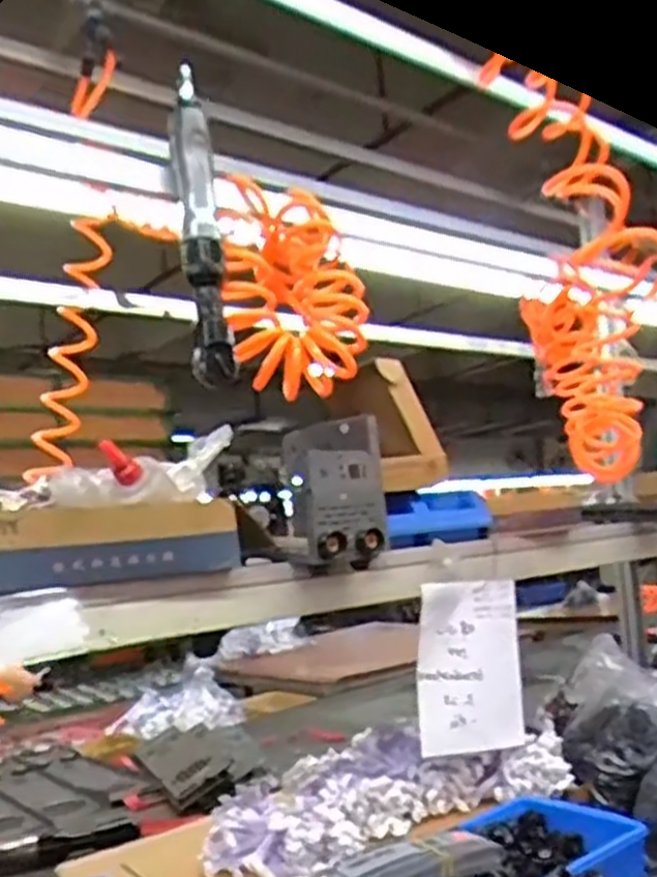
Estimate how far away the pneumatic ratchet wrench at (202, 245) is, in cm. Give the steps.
Opposite edges: (179, 66), (216, 387)
Physical span across the view: about 30.6 cm
Span in the image = sqrt((216 - 179)^2 + (387 - 66)^2) = 323 px
Focal length: about 830 px
Distance from the camera = focal length * physical span / span in the image = 830 * 30.6 / 323 = 78.6 cm
